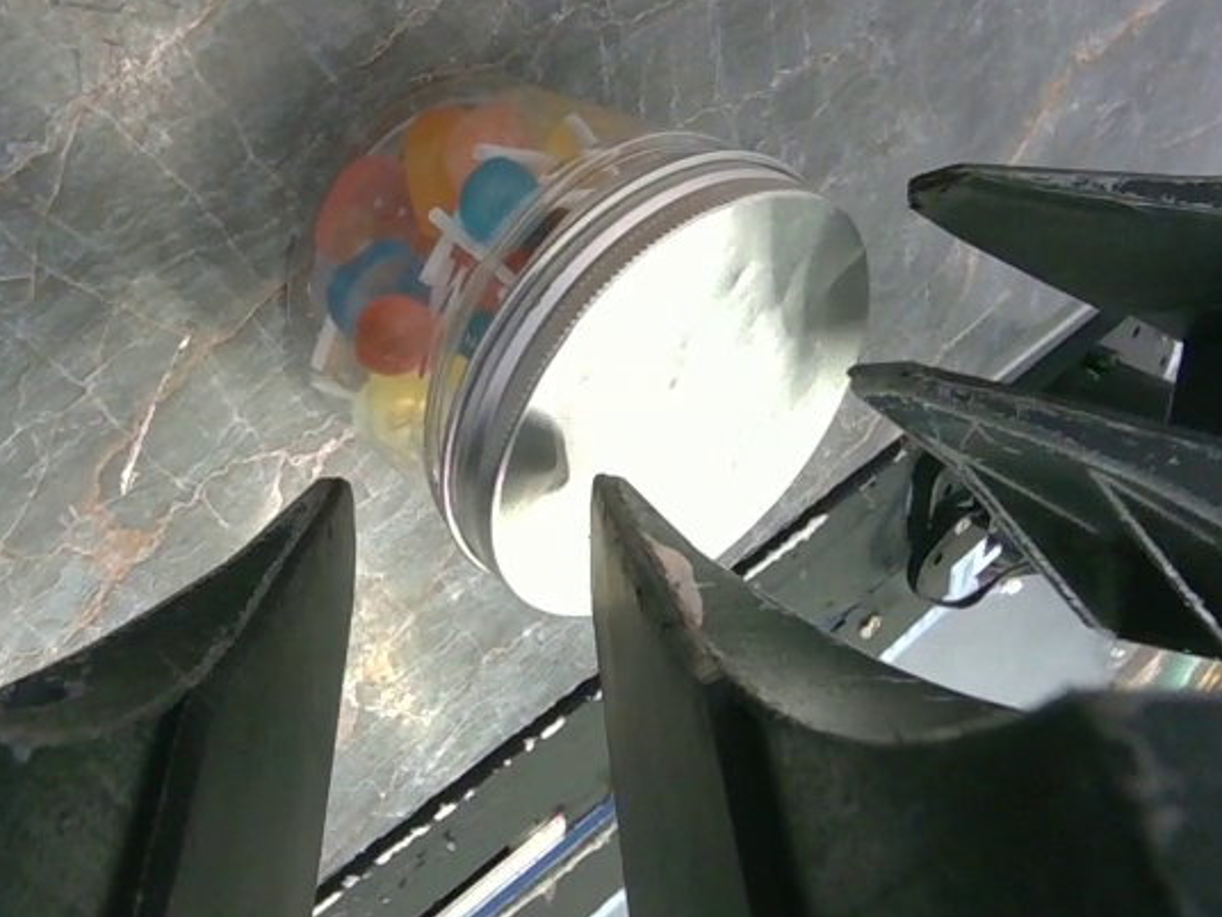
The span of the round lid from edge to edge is 75 mm.
